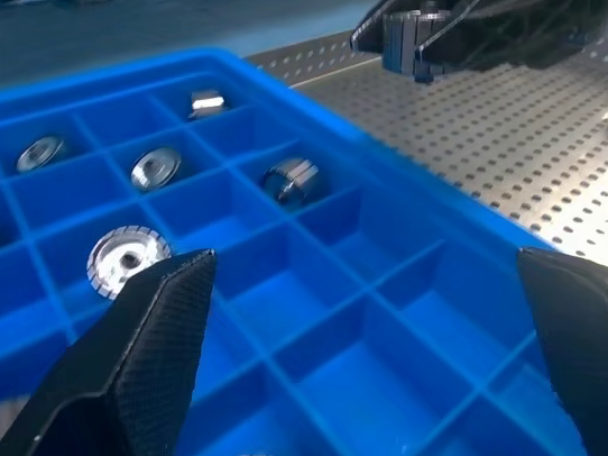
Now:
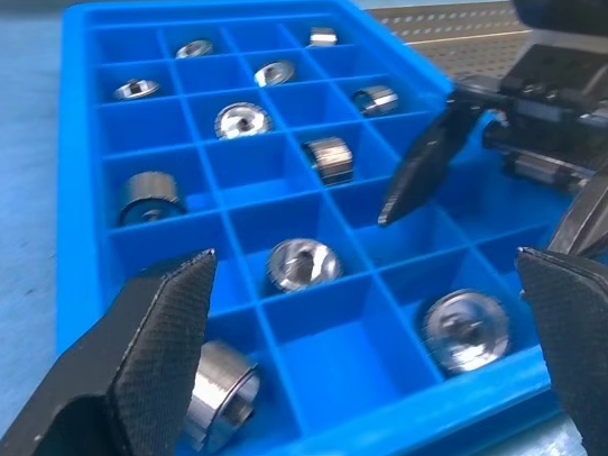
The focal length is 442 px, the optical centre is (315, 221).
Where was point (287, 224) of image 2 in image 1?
[223, 414]
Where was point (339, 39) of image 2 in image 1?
[227, 102]
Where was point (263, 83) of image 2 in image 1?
[144, 184]
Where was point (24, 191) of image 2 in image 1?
out of view
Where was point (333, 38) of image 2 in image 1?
[220, 102]
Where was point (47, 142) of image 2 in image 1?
out of view
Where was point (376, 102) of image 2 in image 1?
[293, 182]
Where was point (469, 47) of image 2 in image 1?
[368, 75]
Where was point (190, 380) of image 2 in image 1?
on the gripper
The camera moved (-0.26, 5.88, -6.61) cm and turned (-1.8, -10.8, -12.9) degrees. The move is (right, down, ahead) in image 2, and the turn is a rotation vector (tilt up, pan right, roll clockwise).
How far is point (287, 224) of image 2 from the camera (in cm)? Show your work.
In image 1: (223, 414)
Lens distortion: small
With the camera's turn undone = (223, 414) rotated by (1.8, 10.8, 12.9) degrees = (270, 377)
Disparity in y = 377 - 224 = 153 px
Pixels from centre = 377 - 221 = 156 px
Depth = (focal length * move down - pixels from centre * move ahead) / disparity = (442 * 5.88 - 156 * (-6.61)) / 153 = (2598.96 - (-1031.16)) / 153 = 3630.12 / 153 = 23.7 cm
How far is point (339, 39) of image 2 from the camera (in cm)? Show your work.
In image 1: (227, 102)
Lens distortion: small
With the camera's turn undone = (227, 102) rotated by (1.8, 10.8, 12.9) degrees = (340, 81)
Disparity in y = 81 - 39 = 42 px
Pixels from centre = 81 - 221 = -140 px
Depth = (focal length * move down - pixels from centre * move ahead) / disparity = (442 * 5.88 - (-140) * (-6.61)) / 42 = (2598.96 - 925.4) / 42 = 1673.56 / 42 = 39.8 cm
